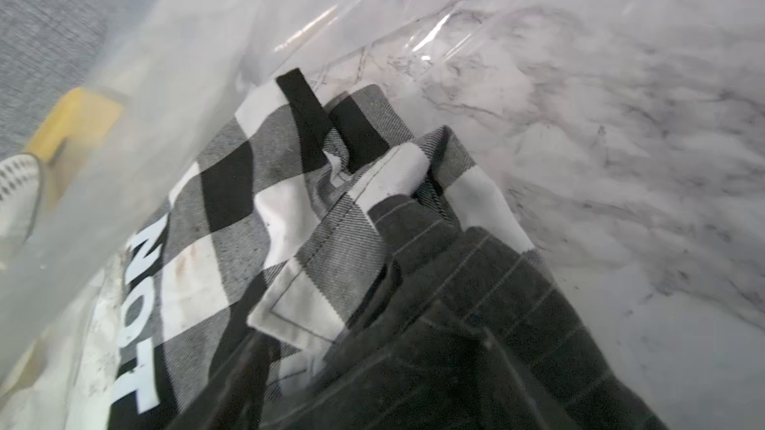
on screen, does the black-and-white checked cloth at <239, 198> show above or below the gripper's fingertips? above
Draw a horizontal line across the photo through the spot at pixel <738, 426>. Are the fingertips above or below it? above
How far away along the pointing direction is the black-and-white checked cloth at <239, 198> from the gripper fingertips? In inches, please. 3.3 in
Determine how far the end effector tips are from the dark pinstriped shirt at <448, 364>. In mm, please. 21 mm
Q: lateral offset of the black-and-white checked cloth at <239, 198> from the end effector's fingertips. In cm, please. left by 7.1 cm
